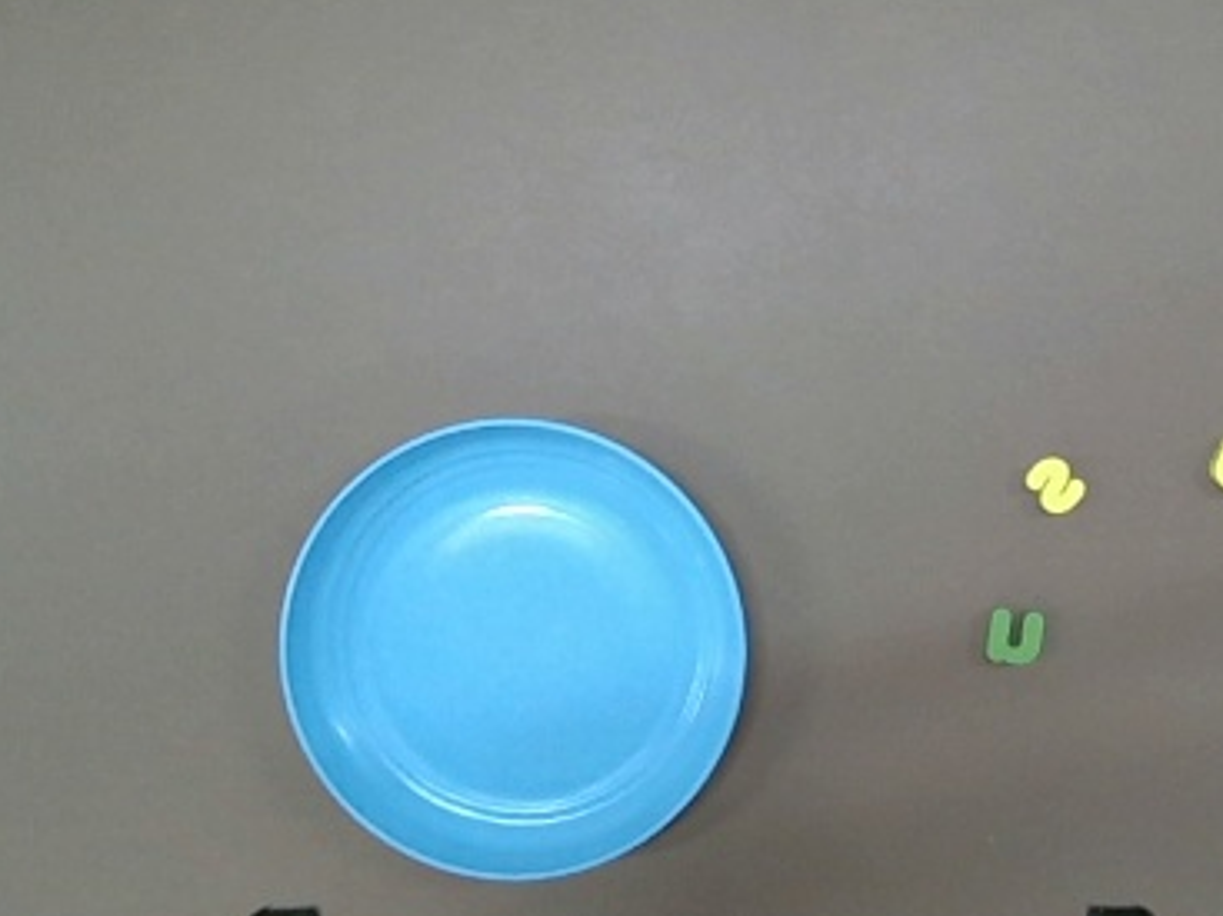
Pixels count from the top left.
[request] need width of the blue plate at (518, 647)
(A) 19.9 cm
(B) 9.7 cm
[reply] (A)
